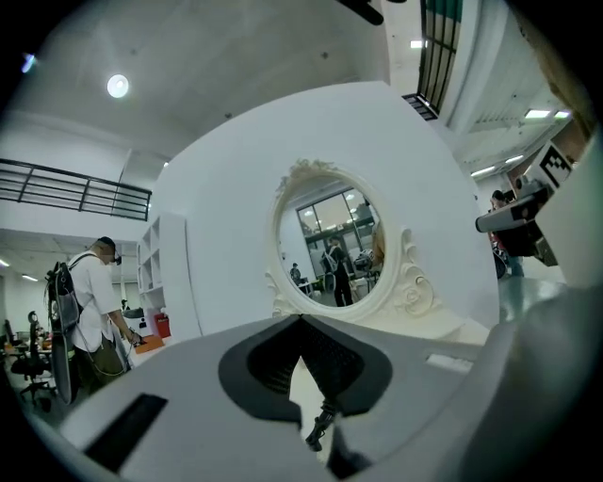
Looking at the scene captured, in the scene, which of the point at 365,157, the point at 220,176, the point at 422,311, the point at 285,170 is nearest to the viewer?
the point at 422,311

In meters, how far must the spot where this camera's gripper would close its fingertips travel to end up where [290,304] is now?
0.55

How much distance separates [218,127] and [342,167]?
155.5 cm

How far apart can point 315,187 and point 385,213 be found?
0.33 meters

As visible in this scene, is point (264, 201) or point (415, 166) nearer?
point (415, 166)

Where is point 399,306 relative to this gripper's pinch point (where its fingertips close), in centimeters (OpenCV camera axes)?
(35.0, 17.9, 31.6)

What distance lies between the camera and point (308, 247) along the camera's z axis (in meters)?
0.66

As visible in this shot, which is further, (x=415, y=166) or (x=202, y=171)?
(x=202, y=171)

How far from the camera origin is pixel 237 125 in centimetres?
99.8

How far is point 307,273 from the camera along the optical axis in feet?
2.13

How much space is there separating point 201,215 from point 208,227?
0.19 m

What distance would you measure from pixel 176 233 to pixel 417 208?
1.75 metres

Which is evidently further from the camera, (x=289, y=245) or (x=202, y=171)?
(x=202, y=171)

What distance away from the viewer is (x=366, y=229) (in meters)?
0.55

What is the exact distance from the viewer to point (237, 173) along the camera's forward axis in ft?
2.95

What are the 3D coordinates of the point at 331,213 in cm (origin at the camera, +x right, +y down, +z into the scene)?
(13.8, -13.1, 62.6)

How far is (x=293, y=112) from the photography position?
75.4 centimetres

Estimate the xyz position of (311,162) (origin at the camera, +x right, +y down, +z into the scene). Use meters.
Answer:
(0.048, -0.358, 0.586)

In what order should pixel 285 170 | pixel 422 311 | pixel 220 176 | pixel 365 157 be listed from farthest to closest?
1. pixel 220 176
2. pixel 285 170
3. pixel 365 157
4. pixel 422 311

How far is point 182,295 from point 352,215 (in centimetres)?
142.8

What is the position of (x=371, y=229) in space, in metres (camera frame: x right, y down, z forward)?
(0.284, -0.052, 0.532)

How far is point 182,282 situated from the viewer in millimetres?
1018

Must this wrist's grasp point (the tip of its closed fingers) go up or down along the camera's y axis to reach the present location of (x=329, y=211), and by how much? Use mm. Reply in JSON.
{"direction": "up", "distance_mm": 194}

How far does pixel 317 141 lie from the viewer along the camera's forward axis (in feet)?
2.18

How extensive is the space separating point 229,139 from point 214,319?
59.19 inches

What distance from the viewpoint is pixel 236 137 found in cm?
97.6

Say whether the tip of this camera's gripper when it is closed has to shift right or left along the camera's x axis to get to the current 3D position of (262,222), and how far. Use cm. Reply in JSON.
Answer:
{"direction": "left", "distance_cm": 21.9}
